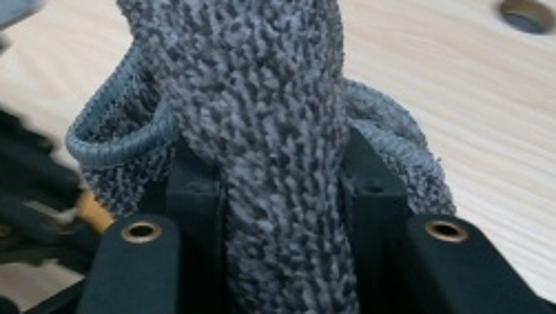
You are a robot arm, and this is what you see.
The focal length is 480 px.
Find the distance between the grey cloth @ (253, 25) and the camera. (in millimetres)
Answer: 71mm
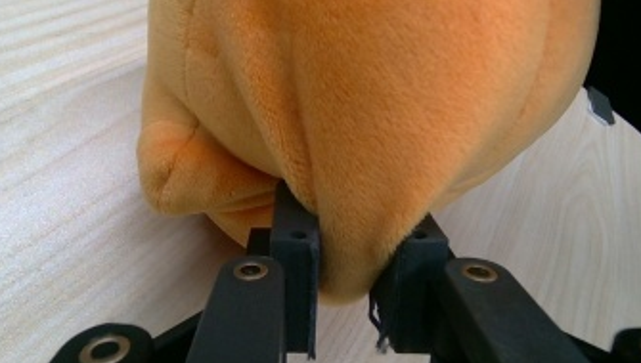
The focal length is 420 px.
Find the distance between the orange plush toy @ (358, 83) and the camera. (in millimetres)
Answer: 70mm
